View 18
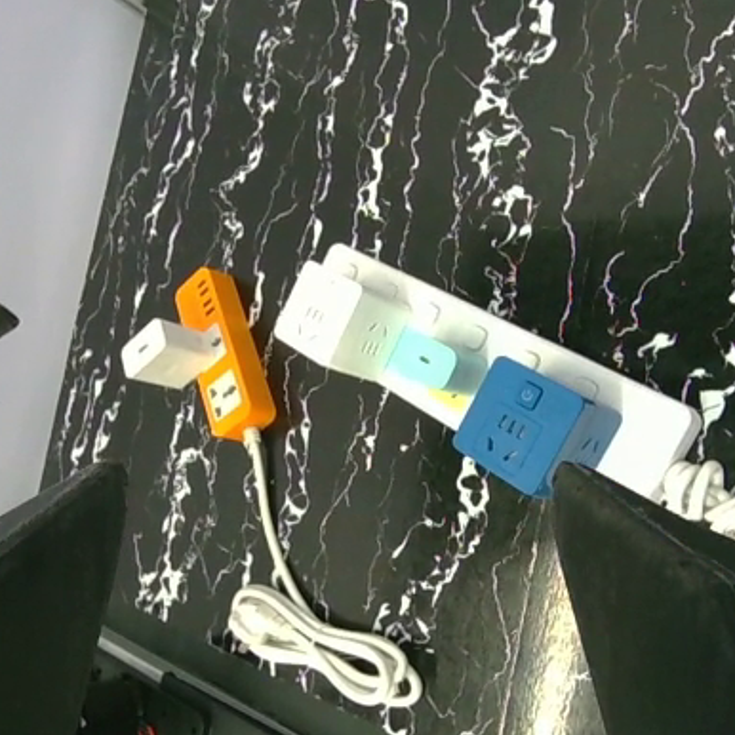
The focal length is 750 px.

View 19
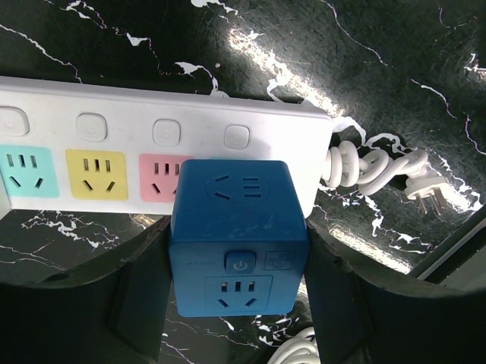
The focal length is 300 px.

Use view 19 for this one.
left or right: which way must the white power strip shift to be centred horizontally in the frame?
Right

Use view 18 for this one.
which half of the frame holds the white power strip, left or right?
Right

